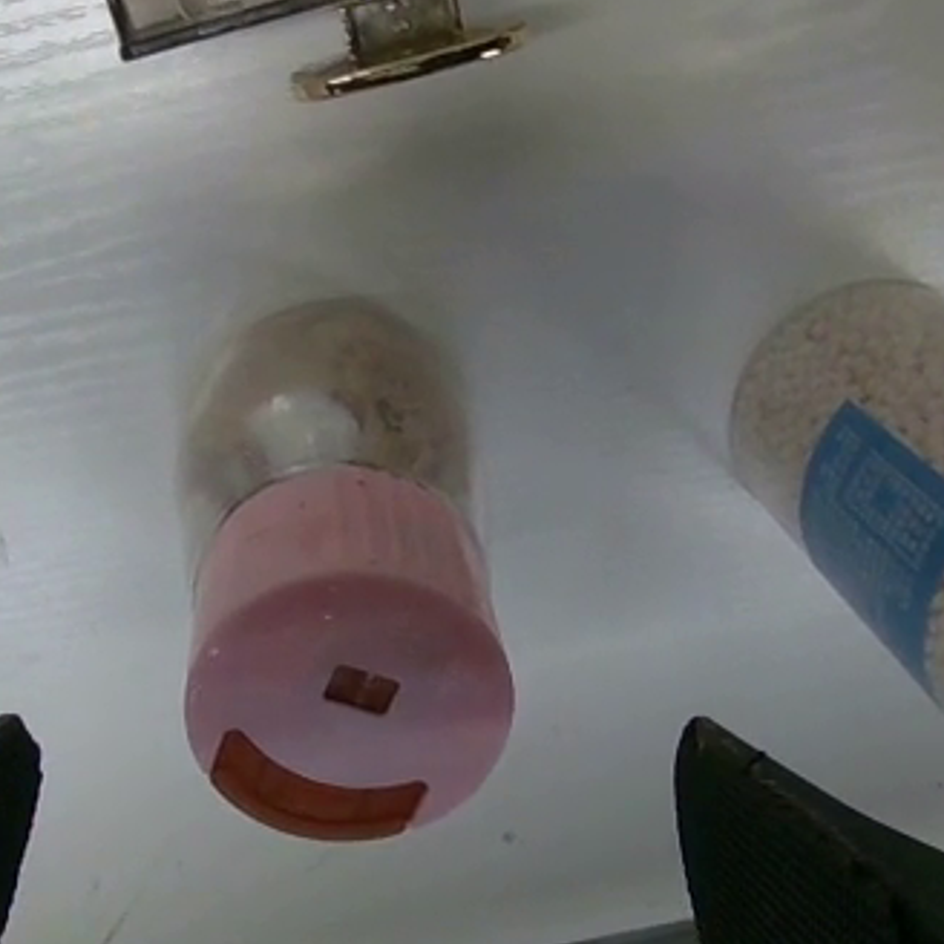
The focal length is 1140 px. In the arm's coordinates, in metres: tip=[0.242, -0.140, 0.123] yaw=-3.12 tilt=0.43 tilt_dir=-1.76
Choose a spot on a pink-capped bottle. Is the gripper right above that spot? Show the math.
Pink-capped bottle: pixel (352, 695)
Going straight down, the gripper lands at: (345, 698)
Gap right in the image ≈ 0.001 m
Gap up in the image ≈ 0.001 m
Image right, in the arm's axes = (cos(yaw), sin(yaw)) = (cos(-3.12), sin(-3.12)) = (-1.000, -0.022)
Image up, in the arm's axes = (-sin(yaw), cos(yaw)) = (0.022, -1.000)
Move = gap right * image right + gap up * image up = 0.001 * (-1.000, -0.022) + 0.001 * (0.022, -1.000) = (-0.001, -0.001) m
Goal = tip + move = (0.242, -0.140) + (-0.001, -0.001) = (0.241, -0.141) m
Distance to move = sqrt((-0.001)^2 + (-0.001)^2) = 0.001 m
Lined up (within 0.02 m)? 0.001 < 0.02, so yes
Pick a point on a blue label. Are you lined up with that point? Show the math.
Blue label: pixel (885, 519)
Going straight down, the gripper lands at: (345, 698)
Gap right in the image ≈ 0.093 m
Gap up in the image ≈ 0.010 m
Image right, in the arm's axes = (cos(yaw), sin(yaw)) = (cos(-3.12), sin(-3.12)) = (-1.000, -0.022)
Image up, in the arm's axes = (-sin(yaw), cos(yaw)) = (0.022, -1.000)
Move = gap right * image right + gap up * image up = 0.093 * (-1.000, -0.022) + 0.010 * (0.022, -1.000) = (-0.093, -0.012) m
Goal = tip + move = (0.242, -0.140) + (-0.093, -0.012) = (0.149, -0.152) m
Distance to move = sqrt((-0.093)^2 + (-0.012)^2) = 0.094 m
Lined up (within 0.02 m)? 0.094 >= 0.02, so no
